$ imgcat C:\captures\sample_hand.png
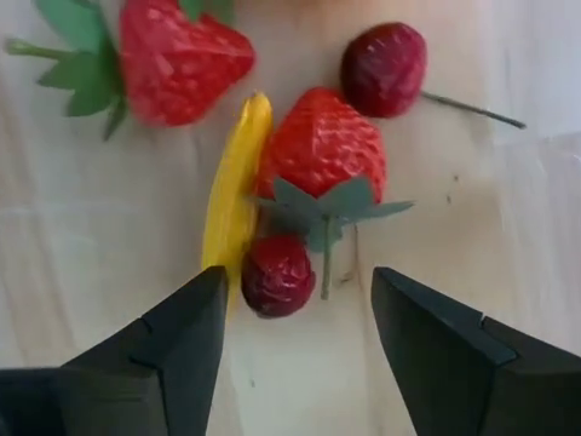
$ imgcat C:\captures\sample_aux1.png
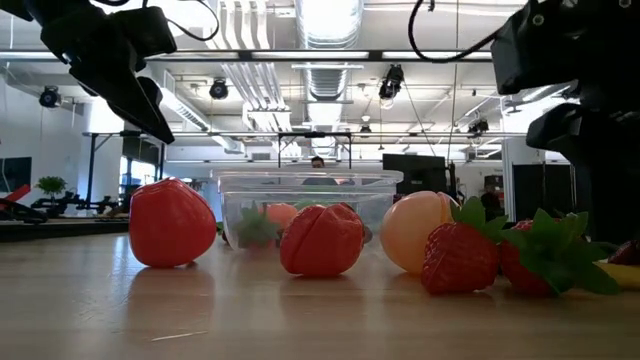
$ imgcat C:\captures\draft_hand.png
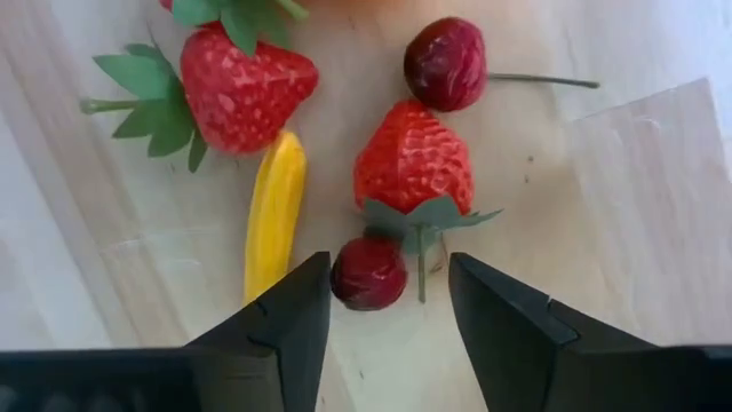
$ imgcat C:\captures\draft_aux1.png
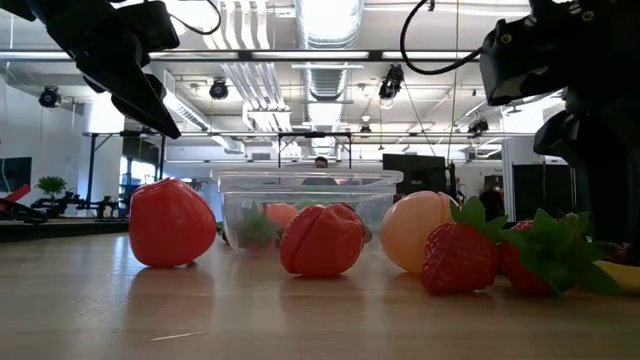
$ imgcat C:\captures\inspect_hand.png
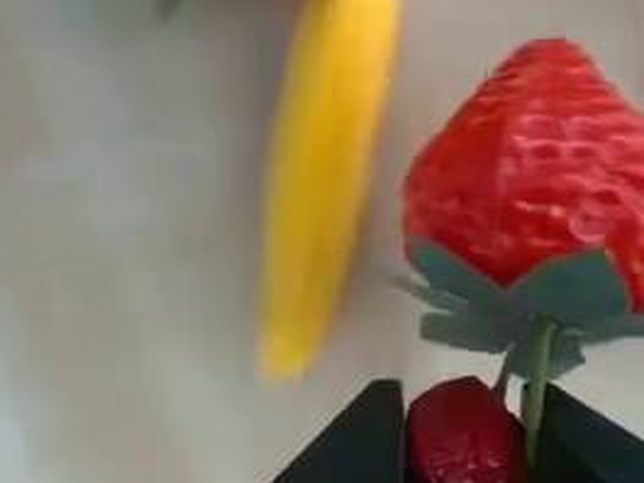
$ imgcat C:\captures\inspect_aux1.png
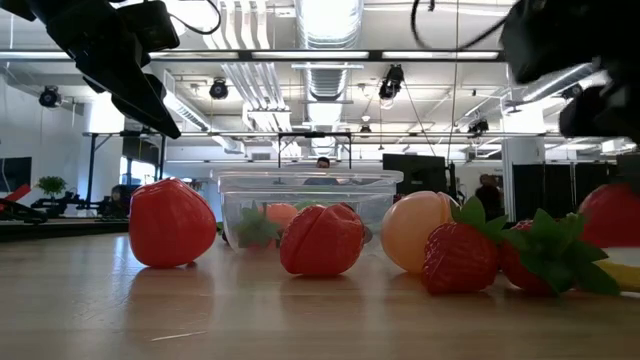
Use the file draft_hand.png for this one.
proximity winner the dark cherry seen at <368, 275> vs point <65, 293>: the dark cherry seen at <368, 275>
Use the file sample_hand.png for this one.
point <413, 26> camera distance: 11.3cm
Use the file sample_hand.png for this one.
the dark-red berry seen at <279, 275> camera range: 9.8cm
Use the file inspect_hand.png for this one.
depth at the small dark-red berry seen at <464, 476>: 8.7cm
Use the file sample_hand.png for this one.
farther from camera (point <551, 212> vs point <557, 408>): point <551, 212>
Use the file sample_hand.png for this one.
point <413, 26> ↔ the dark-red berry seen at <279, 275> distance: 8.0cm
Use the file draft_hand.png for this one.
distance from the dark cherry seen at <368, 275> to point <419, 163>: 3.2cm
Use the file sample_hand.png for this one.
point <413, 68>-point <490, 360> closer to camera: point <490, 360>
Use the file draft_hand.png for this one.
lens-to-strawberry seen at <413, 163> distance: 8.8cm
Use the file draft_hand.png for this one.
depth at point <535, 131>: 11.1cm
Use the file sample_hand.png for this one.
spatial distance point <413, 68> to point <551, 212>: 6.5cm
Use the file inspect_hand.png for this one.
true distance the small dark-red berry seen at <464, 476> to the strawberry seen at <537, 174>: 3.4cm
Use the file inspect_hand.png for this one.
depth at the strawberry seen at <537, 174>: 8.2cm
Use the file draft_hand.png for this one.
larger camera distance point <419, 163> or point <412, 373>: point <412, 373>
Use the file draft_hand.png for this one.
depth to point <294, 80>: 9.6cm
